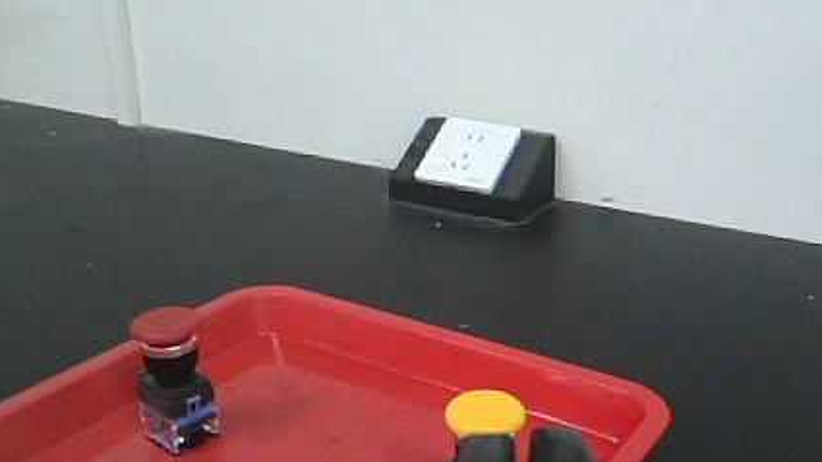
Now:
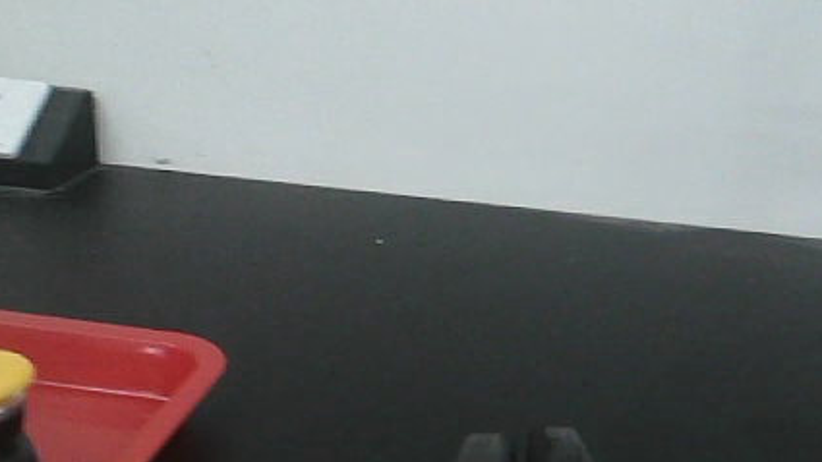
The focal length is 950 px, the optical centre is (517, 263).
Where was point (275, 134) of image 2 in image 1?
[712, 179]
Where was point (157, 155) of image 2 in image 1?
[603, 194]
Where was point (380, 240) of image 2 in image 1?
[811, 295]
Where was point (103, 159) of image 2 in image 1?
[558, 195]
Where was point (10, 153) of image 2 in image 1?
[488, 189]
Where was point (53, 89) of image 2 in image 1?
[524, 133]
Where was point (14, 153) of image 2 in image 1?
[491, 189]
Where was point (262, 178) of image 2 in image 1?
[695, 220]
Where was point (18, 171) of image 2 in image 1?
[492, 204]
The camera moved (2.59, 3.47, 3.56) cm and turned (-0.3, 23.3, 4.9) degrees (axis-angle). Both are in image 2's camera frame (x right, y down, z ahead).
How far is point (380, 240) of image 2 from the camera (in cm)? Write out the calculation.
Same point in image 1: (811, 295)
Lens distortion: small
Corrected for the turn = (811, 295) rotated by (0.3, -23.3, -4.9) degrees = (417, 281)
Shift in y = 281 - 240 = 41 px
Pixels from centre = 281 - 263 = 18 px
Depth = (focal length × move down - pixels from centre × move ahead) / shift = (950 × 3.47 - 18 × 3.56) / 41 = (3296.5 - 64.08) / 41 = 3232.42 / 41 = 78.8 cm
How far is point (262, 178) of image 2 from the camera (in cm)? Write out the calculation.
Same point in image 1: (695, 220)
Lens distortion: small
Corrected for the turn = (695, 220) rotated by (0.3, -23.3, -4.9) degrees = (299, 216)
Shift in y = 216 - 178 = 38 px
Pixels from centre = 216 - 263 = -47 px
Depth = (focal length × move down - pixels from centre × move ahead) / shift = (950 × 3.47 - (-47) × 3.56) / 38 = (3296.5 - (-167.32)) / 38 = 3463.82 / 38 = 91.2 cm
